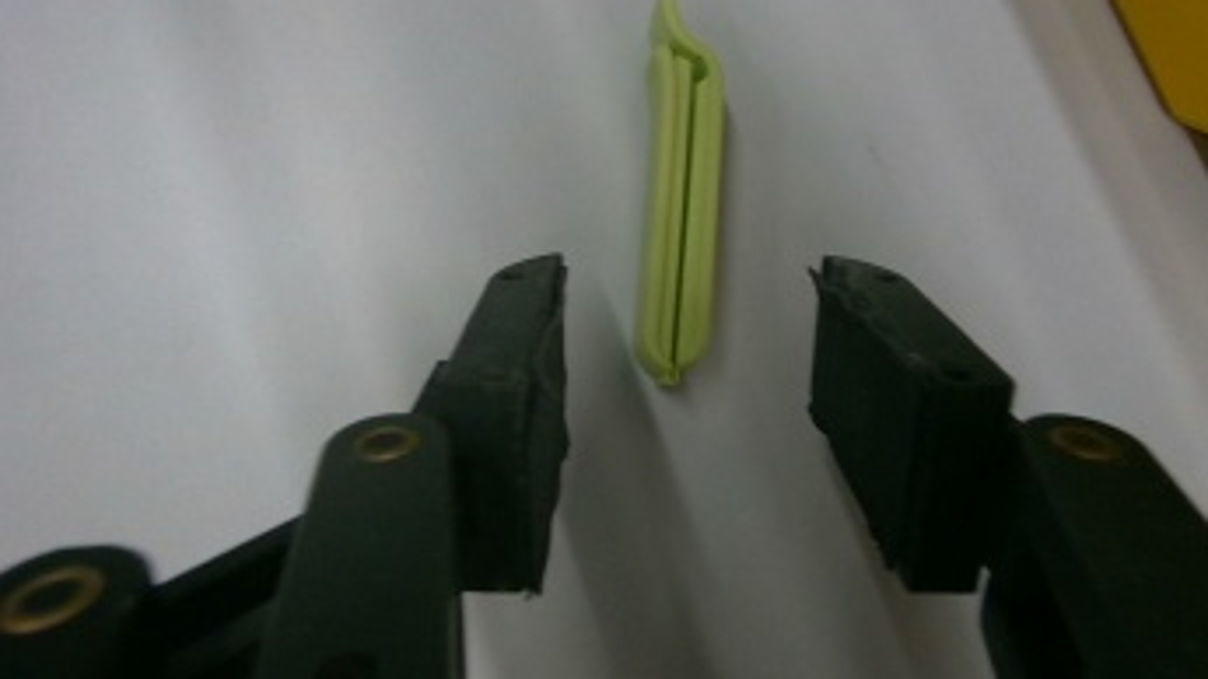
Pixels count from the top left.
[request] How wide must the gripper open to fit around the green clip seen at (681, 187)?
[reply] Roughly 11 mm.
[request] Can u tell how long the green clip seen at (681, 187) is
[reply] Around 60 mm long.
